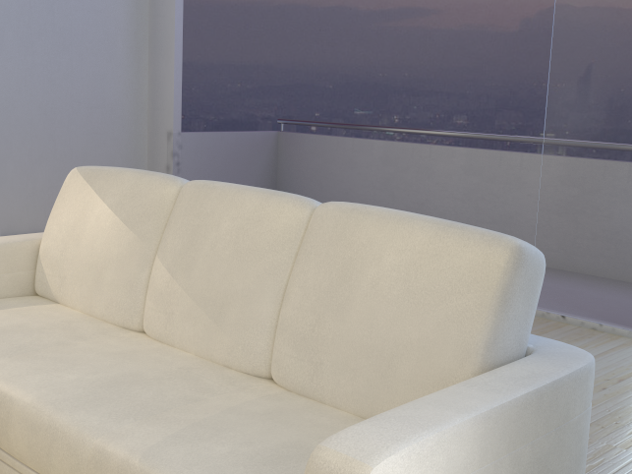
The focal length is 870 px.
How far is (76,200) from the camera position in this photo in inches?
120

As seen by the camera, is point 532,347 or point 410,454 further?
point 532,347

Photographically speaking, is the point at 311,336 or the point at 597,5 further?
the point at 597,5

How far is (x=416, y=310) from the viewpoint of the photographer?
2017mm

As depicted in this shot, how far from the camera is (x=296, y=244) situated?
93.0 inches

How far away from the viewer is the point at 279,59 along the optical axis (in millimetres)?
9851

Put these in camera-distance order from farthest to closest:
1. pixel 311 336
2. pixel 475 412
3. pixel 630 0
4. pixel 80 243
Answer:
1. pixel 630 0
2. pixel 80 243
3. pixel 311 336
4. pixel 475 412

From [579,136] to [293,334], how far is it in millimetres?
2704

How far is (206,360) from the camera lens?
8.07ft

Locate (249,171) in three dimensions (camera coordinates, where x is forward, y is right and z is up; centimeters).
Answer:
(728, -56, 55)

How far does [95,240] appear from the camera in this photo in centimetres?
288

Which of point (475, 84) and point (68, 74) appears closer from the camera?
point (68, 74)

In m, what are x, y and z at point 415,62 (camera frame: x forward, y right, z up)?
(9.78, 1.11, 1.95)

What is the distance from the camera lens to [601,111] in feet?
14.3

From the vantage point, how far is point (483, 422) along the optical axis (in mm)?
1631

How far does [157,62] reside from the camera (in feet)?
22.0

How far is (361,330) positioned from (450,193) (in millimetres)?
4347

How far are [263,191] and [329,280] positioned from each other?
417mm

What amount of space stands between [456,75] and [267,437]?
8.34 m

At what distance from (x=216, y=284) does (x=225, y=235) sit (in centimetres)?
14

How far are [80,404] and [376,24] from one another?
8.23 meters

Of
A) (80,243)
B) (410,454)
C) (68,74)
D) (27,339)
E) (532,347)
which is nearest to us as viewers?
(410,454)

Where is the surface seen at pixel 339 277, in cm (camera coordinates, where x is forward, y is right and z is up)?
(218, 6, -10)
